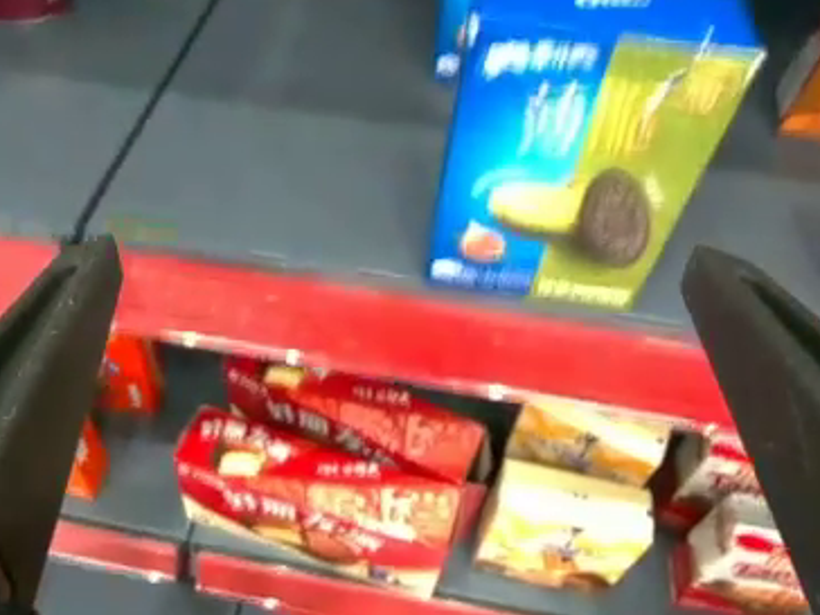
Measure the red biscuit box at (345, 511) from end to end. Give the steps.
Real span ≈ 22.9 cm
Edges: (176, 456), (448, 545)
Span in the image = sqrt((448 - 176)^2 + (545 - 456)^2) = 286 px
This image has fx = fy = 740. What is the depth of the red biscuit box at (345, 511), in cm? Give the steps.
Distance = focal length * real span / span in the image = 740 * 22.9 / 286 = 59.3 cm
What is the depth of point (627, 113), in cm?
26.1
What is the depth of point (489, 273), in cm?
32.8
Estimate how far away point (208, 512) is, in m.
0.651
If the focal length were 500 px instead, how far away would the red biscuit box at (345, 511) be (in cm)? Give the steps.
Distance = focal length * real span / span in the image = 500 * 22.9 / 286 = 40.0 cm
